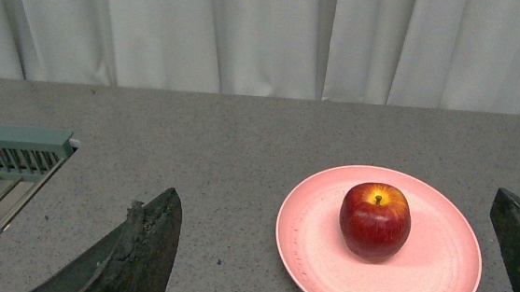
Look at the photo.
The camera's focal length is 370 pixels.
Is a small leftward camera yaw a good way to centre the apple? Format: JSON

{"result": "no"}

If a bug swapped left and right in a detector, which object would it wrongly call the left one, the grey vented fixture or the apple? Format: JSON

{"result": "the apple"}

If the grey vented fixture were pushed sideways toward the image's nearest edge, would it go right or left? Format: JSON

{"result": "left"}

If the grey vented fixture is ranked as less distant from the camera than the apple, is that ranking wrong or correct? Format: JSON

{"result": "wrong"}

